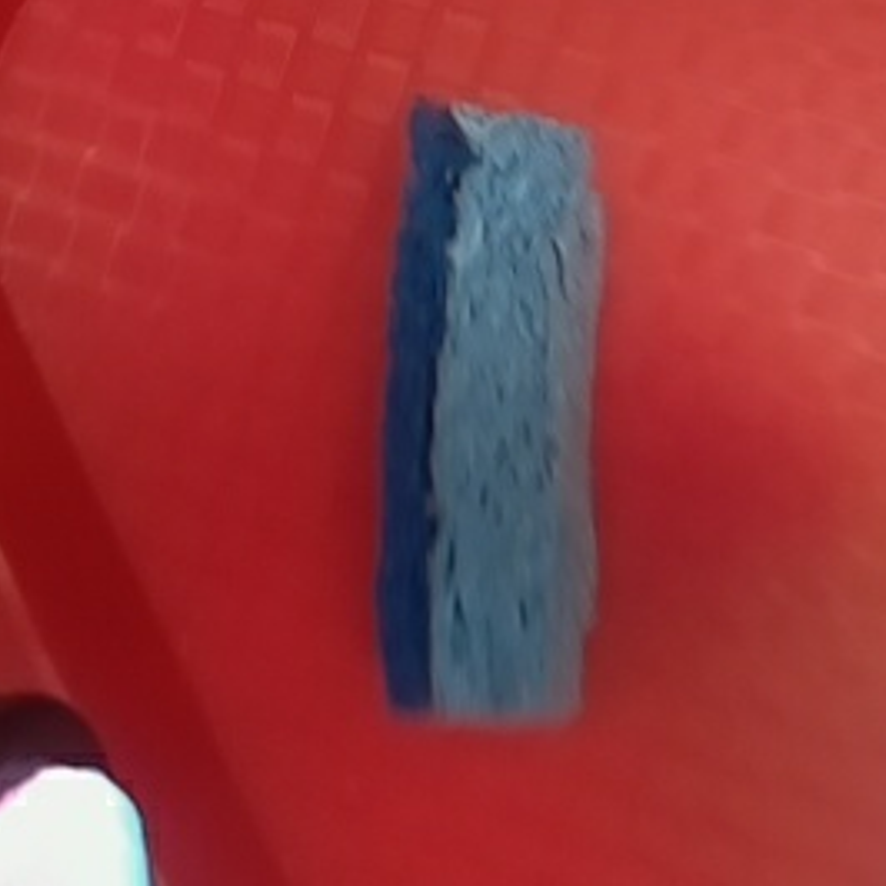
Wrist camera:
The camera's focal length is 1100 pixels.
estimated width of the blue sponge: 0.9 inches
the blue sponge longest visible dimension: 2.6 inches
